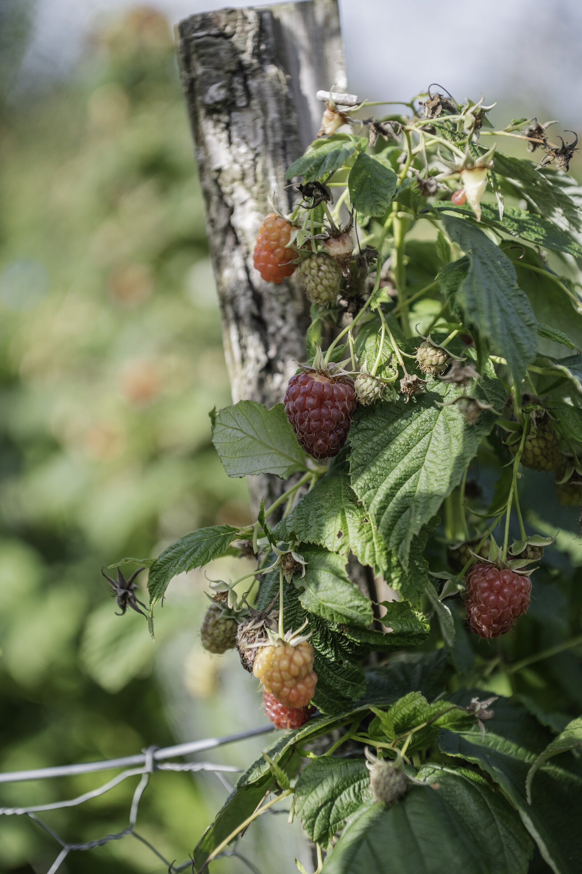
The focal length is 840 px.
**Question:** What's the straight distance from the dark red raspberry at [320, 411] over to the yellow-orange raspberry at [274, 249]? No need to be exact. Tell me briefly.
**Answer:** approx 6cm

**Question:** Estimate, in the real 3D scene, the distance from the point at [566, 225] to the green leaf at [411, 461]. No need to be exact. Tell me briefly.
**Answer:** About 9cm apart.

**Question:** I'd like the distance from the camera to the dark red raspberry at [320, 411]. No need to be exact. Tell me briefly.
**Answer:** Depth: 21cm.

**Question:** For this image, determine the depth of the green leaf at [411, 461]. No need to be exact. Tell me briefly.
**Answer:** Approximately 21cm.

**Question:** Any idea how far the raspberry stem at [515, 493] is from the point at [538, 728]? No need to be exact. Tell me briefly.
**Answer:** approx 9cm

